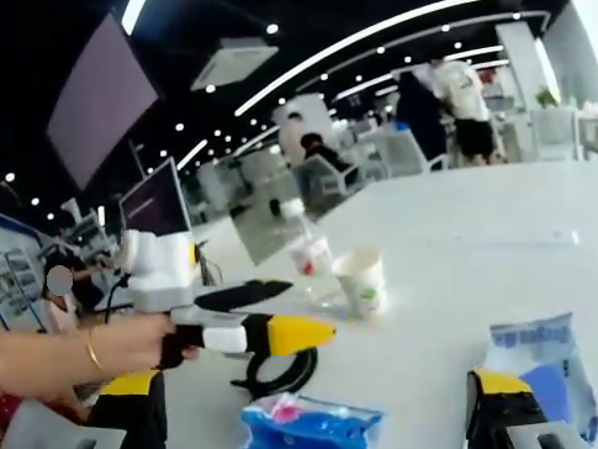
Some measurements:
Towing the paper cup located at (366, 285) and the blue packet located at (310, 444) away from the lens together, is the paper cup the trailing one?

No

Would an on-camera flash light the paper cup less strongly than the blue packet located at (310, 444)?

Yes

